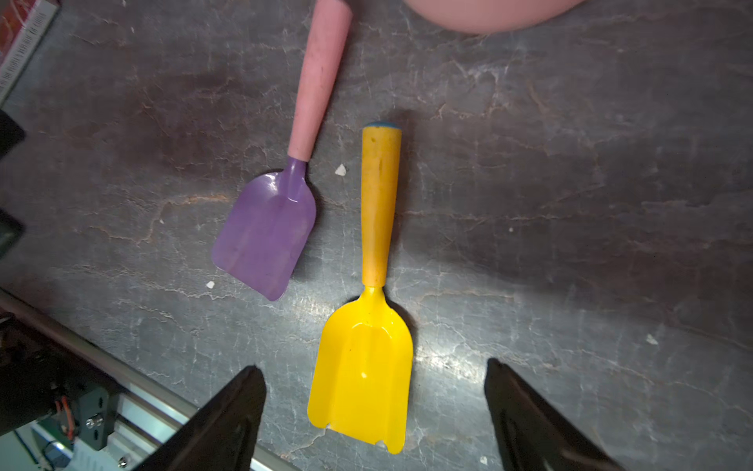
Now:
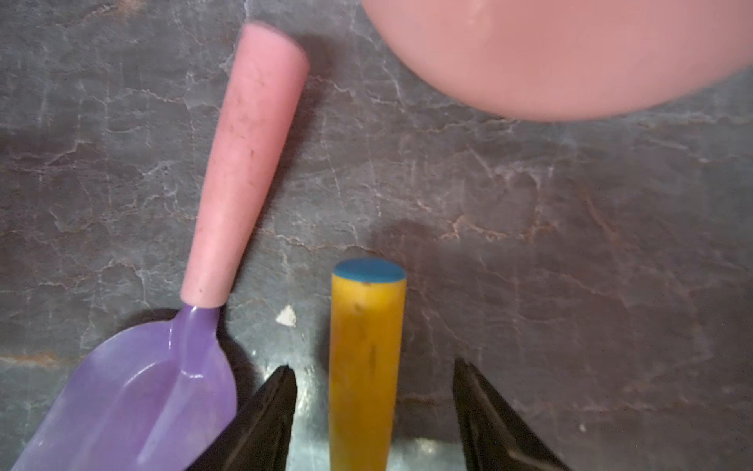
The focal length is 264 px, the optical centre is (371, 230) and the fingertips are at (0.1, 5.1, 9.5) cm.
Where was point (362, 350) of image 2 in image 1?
[375, 162]
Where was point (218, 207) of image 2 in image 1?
[305, 101]
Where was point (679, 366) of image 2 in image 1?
[580, 192]
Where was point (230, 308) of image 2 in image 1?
[310, 167]
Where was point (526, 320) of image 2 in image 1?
[481, 166]
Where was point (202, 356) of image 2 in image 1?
[297, 190]
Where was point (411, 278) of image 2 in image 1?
[411, 143]
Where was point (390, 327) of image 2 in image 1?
[390, 151]
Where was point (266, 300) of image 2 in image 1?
[330, 161]
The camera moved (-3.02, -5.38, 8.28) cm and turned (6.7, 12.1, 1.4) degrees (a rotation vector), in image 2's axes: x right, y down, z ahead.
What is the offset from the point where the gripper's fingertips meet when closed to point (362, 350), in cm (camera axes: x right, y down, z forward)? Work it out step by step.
Match in image 1: (375, 162)
Lens distortion: small, but non-square pixels can throw off triangulation
Depth by eye ~ 8.4 cm
Right of the camera ~ -0.3 cm
Down from the camera ~ 3.5 cm
From the fingertips = (right, down, depth) - fingertips = (-0.3, 3.5, 8.4) - (0.1, 5.1, 9.5) = (-0.4, -1.6, -1.1) cm
Is that point where the fingertips would close? no
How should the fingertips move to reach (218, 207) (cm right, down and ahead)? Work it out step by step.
Match in image 1: (305, 101)
Lens distortion: small, but non-square pixels can throw off triangulation
Depth by eye ~ 9.9 cm
Right of the camera = (x - centre x) * depth / focal length = (218 - 371) * 9.9 / 264 = -5.7 cm
Down from the camera = (y - centre y) * depth / focal length = (207 - 230) * 9.9 / 264 = -0.9 cm
From the fingertips = (right, down, depth) - fingertips = (-5.7, -0.9, 9.9) - (0.1, 5.1, 9.5) = (-5.8, -6.0, 0.4) cm
Is that point where the fingertips would close? no
